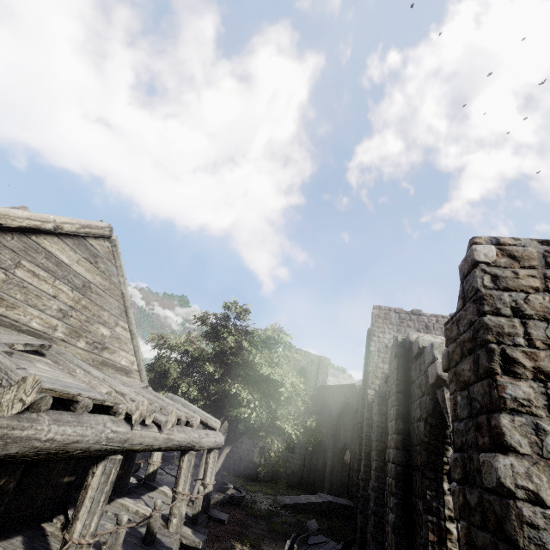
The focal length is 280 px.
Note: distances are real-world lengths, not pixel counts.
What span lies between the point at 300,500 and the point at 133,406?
21695 millimetres

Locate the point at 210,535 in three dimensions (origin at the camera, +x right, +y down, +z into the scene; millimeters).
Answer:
(-2919, 11893, 12539)

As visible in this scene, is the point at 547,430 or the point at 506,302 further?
the point at 506,302

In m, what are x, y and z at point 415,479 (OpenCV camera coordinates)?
(3.11, 4.54, 6.09)

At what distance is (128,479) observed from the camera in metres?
8.37

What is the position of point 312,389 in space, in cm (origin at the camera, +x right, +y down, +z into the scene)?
(436, 1338, 3206)

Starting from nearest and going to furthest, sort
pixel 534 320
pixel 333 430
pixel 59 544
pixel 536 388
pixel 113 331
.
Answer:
pixel 536 388 → pixel 534 320 → pixel 59 544 → pixel 113 331 → pixel 333 430

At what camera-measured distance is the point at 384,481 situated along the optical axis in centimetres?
1000

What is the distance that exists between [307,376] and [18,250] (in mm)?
31469

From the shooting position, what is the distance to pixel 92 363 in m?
7.02

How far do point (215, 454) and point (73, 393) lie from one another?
309 inches

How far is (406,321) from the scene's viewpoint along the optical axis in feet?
61.0

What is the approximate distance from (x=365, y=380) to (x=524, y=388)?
66.8ft

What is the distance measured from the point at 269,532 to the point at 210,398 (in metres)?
7.40

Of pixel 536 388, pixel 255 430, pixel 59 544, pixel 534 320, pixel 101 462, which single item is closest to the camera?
pixel 536 388

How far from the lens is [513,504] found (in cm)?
226

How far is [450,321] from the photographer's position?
160 inches

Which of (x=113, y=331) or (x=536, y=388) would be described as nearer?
(x=536, y=388)

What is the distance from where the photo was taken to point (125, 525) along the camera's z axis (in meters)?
5.35

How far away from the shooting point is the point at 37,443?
3268mm

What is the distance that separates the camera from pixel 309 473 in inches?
1093

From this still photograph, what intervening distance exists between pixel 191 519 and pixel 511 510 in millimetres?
9406

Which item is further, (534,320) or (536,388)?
(534,320)
